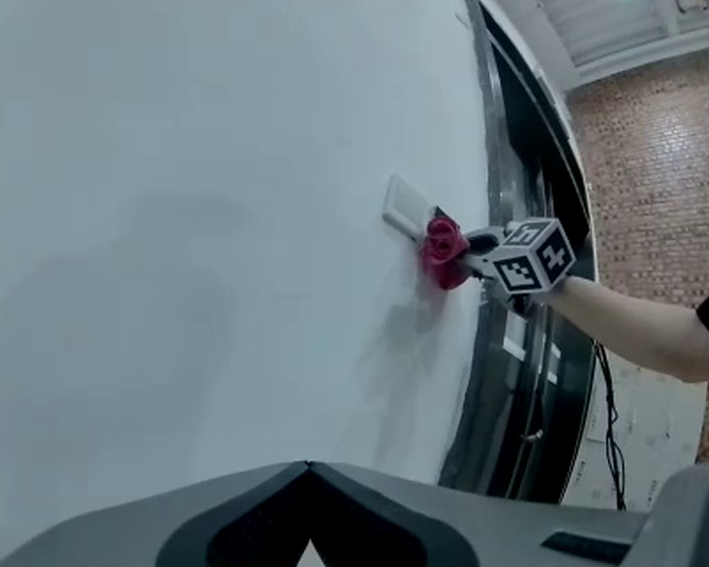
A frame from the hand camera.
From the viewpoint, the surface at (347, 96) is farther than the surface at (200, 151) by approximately 140 millimetres.
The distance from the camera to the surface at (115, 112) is 191 millimetres.
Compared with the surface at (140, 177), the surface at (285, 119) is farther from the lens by 109 millimetres.
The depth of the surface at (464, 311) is 500 millimetres.
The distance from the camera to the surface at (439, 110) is 548 millimetres.
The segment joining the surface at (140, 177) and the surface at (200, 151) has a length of 70 millimetres.
